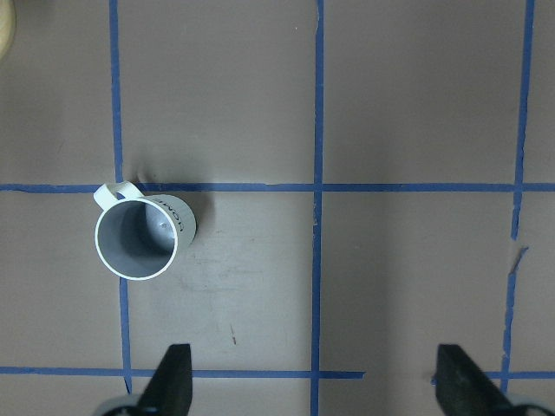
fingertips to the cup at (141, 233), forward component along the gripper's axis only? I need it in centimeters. The approach depth from the fingertips to the cup at (141, 233) is about 33.4 cm.
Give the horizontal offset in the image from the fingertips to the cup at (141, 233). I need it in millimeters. To line the gripper up with the cup at (141, 233), it needs to move 185 mm to the left.
